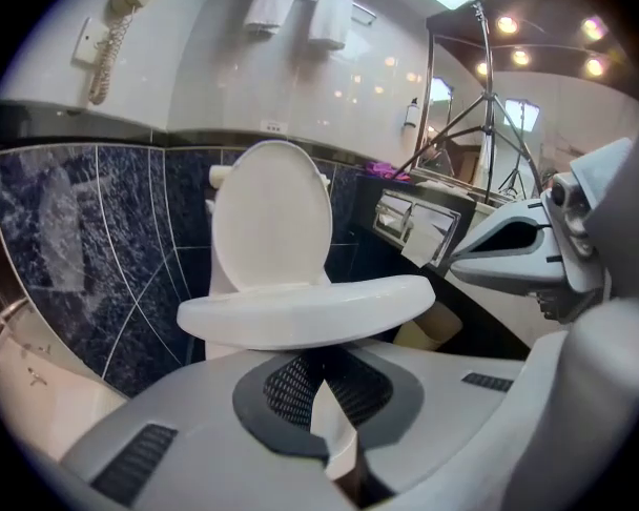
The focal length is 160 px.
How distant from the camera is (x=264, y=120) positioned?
0.457 metres

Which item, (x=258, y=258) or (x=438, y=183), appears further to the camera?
(x=438, y=183)

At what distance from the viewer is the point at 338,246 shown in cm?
86.3

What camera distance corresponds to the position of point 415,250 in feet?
1.484

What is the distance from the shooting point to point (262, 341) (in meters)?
0.083

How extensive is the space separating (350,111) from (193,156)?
0.645 metres

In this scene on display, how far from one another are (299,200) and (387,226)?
33.8 centimetres

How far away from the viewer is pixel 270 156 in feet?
1.268

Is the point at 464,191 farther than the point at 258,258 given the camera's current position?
Yes

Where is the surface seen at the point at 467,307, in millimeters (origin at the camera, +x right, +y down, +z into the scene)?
(673, 242, 553)

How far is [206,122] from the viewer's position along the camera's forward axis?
1.272ft

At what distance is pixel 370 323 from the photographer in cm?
8.2

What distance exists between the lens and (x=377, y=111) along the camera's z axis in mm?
558

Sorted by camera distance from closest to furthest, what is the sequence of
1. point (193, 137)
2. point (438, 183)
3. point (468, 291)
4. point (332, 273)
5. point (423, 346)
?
point (468, 291) → point (193, 137) → point (423, 346) → point (438, 183) → point (332, 273)

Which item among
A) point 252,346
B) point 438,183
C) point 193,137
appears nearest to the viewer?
point 252,346

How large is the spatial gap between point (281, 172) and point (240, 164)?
0.373 feet

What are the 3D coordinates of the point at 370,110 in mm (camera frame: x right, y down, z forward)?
(228, -651, 548)

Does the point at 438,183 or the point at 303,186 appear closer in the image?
the point at 303,186

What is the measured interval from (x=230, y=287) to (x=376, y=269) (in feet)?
3.025

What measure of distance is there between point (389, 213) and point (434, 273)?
10.39 inches

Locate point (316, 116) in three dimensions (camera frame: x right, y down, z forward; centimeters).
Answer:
(-1.2, -54.9, 50.7)

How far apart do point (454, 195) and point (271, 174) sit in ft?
1.634

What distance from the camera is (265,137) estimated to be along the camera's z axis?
490 millimetres
